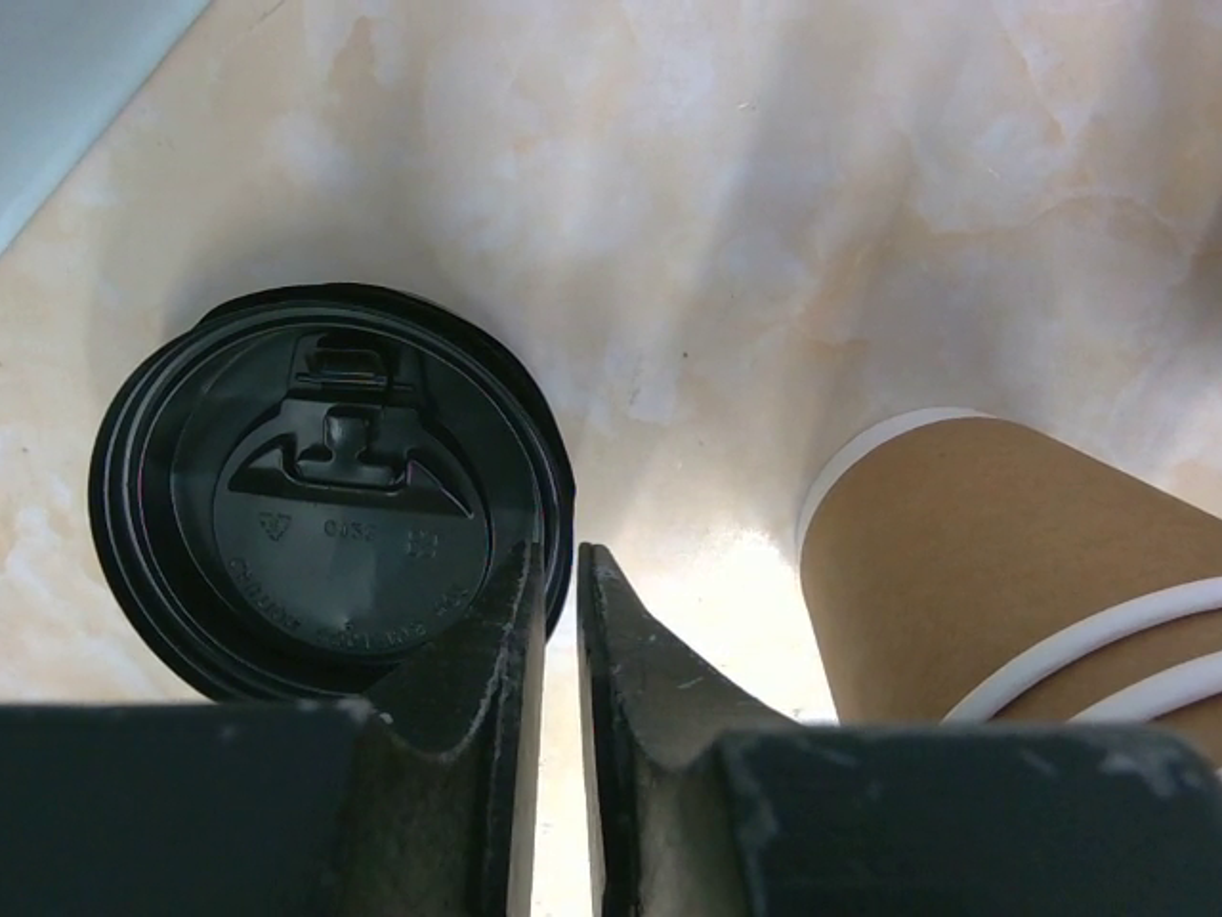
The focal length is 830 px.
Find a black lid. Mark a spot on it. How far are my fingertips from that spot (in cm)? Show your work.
Where the fingertips would meet: at (559, 566), depth ≈ 14.9 cm
Black lid: at (329, 463), depth ≈ 16.4 cm
Forward = object depth - fingertip depth = 16.4 - 14.9 = 1.5 cm
Right of the fingertips ≈ -4.6 cm
Down from the fingertips ≈ -1.8 cm
Straight-line distance = √(forward² + right² + down²) = √(1.5² + (-4.6)² + (-1.8)²) = 5.2 cm
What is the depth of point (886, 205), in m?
0.167
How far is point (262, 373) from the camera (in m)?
0.157
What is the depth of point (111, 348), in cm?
17.8
